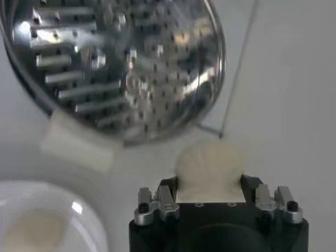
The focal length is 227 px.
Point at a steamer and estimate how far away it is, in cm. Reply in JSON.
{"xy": [116, 59], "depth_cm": 34.9}
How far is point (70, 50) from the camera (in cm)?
31.3
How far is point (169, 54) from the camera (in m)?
0.397
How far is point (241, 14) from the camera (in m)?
0.741
